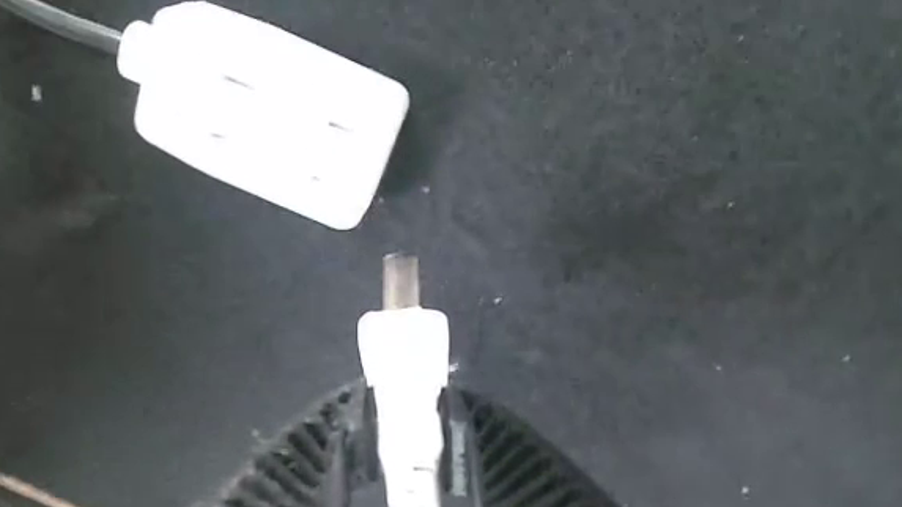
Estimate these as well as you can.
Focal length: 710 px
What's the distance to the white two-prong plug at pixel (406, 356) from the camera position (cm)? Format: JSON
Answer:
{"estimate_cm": 12.9}
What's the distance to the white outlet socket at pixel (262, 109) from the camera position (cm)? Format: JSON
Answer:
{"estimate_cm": 14.0}
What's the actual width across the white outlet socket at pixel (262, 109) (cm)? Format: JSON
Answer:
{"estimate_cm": 3.2}
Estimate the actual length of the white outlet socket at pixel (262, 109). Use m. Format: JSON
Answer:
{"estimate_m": 0.058}
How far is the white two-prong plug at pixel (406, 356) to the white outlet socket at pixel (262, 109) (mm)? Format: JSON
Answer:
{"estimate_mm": 57}
